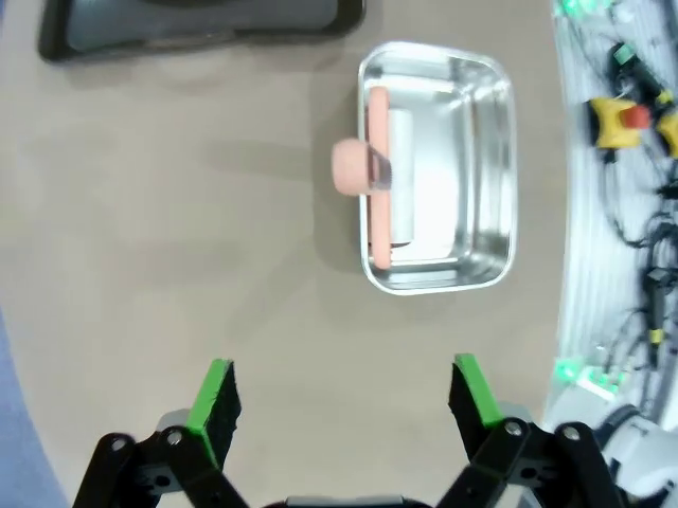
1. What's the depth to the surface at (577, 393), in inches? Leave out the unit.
22
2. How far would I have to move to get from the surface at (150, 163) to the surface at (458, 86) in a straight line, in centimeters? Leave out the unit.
27
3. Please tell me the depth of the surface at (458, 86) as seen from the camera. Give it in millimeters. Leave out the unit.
309
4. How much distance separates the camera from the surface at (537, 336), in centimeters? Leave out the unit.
38
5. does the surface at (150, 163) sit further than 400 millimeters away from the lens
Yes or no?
no
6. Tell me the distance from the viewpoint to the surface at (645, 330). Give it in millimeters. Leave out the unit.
605
